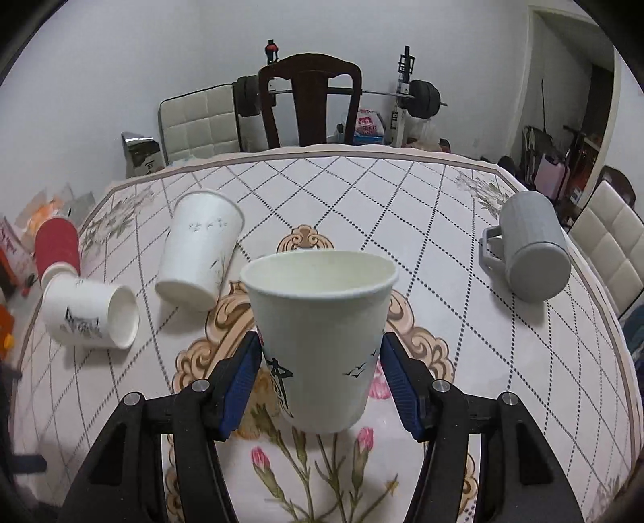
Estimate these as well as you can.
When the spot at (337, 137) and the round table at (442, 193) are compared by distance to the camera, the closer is the round table at (442, 193).
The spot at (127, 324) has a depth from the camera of 16.5 centimeters.
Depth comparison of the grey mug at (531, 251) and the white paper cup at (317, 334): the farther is the grey mug.
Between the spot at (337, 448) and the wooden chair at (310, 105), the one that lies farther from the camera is the wooden chair at (310, 105).
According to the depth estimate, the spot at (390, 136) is 184.3 centimeters from the camera.
